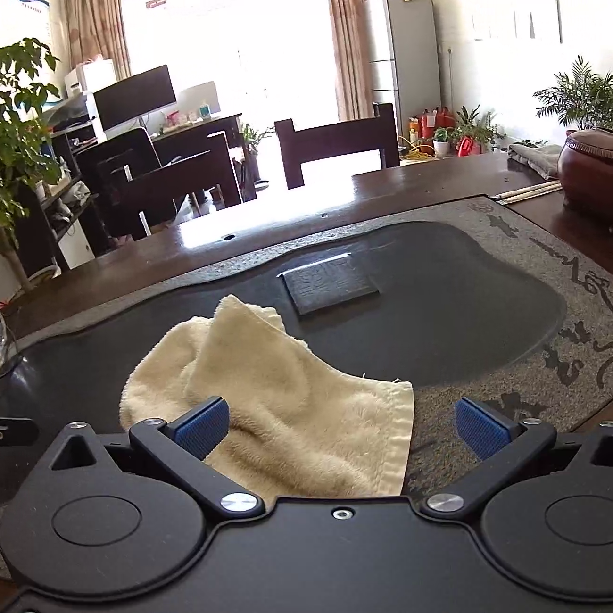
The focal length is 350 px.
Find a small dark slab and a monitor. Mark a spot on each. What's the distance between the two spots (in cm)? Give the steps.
Small dark slab: at (330, 286), depth: about 46.8 cm
Monitor: at (134, 97), depth: about 207.9 cm
Offset across the image: about 241.1 cm
Depth offset = 207.9 - 46.8 = 161.1 cm
Distance = sqrt(offset across the image^2 + depth offset^2) = sqrt(241.1^2 + 161.1^2) = 290.0 cm
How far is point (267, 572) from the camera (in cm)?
3.9
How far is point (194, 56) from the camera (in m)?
2.459
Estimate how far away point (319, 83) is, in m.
3.192
